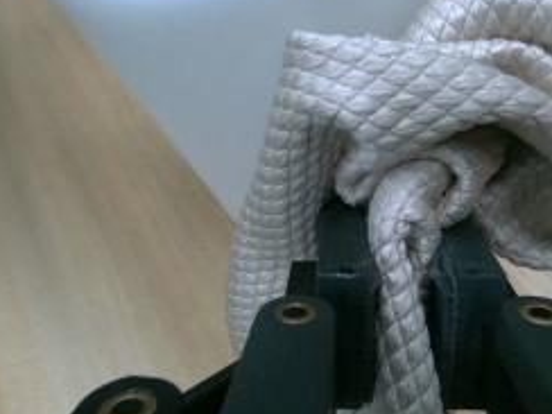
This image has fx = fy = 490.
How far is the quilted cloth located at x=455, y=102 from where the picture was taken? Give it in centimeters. 7.4 centimeters
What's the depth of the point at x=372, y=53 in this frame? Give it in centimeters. 7.6 centimeters
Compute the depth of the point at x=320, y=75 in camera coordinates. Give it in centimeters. 7.8 centimeters
